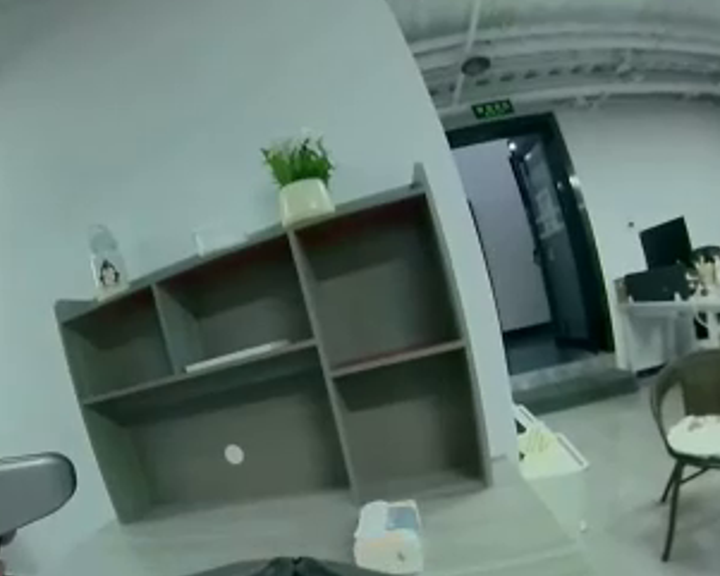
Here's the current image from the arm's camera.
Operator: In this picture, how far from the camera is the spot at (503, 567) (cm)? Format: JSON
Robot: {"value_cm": 35.7}
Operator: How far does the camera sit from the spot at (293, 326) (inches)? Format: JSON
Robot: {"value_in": 30.0}
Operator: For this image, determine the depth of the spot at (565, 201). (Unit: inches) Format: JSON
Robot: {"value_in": 135.5}
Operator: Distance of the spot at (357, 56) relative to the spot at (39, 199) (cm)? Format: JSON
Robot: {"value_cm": 96.2}
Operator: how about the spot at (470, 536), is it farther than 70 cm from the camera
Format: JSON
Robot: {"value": false}
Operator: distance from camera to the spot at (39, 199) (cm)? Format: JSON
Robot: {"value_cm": 85.9}
